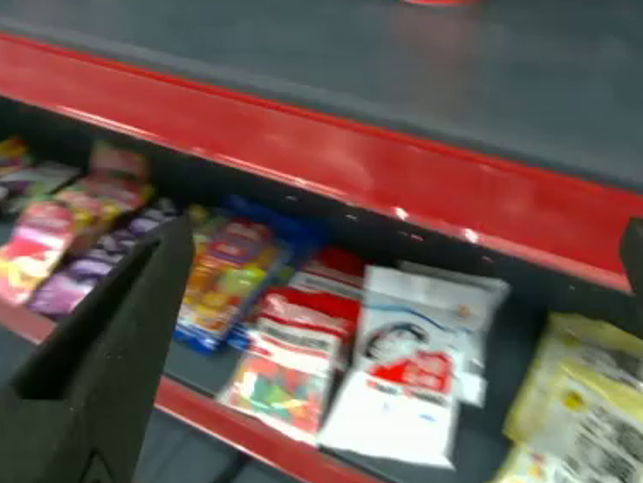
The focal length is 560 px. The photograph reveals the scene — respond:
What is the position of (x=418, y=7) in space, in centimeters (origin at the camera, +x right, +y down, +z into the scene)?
(7.2, -16.9, 40.9)

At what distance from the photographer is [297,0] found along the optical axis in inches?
17.03

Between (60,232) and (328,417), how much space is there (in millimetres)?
484

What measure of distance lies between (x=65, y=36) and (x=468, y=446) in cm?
51.7

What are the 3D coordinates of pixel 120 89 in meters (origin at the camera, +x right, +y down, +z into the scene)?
(-0.122, -0.093, 0.359)

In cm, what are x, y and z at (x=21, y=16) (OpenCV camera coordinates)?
(-20.4, -15.4, 40.7)

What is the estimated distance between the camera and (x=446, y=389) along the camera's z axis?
596 millimetres

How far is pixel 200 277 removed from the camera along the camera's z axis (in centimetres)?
74.6

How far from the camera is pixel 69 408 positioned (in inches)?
3.14

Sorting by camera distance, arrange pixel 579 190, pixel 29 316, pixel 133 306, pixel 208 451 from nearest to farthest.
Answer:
pixel 133 306
pixel 579 190
pixel 29 316
pixel 208 451

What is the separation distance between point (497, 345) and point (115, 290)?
0.627 m

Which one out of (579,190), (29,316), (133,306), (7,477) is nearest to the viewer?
(7,477)

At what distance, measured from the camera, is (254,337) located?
2.304 ft

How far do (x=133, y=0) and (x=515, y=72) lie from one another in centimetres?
29.2

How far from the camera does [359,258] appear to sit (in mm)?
777

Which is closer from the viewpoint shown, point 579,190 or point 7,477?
point 7,477

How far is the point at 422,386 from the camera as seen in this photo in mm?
602

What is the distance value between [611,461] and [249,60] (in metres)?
0.509

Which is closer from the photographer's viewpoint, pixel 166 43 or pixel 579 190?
pixel 579 190

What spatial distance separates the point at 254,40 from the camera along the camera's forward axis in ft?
1.217

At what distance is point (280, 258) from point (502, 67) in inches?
19.02

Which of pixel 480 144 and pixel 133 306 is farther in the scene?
pixel 480 144

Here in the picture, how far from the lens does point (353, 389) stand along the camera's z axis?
615 mm
